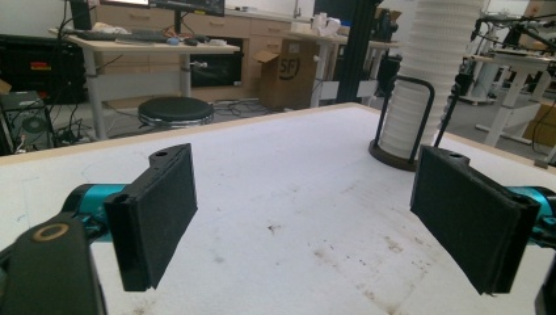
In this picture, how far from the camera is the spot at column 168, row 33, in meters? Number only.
1.698
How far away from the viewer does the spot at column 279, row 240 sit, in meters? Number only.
0.260
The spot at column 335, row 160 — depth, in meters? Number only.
0.427
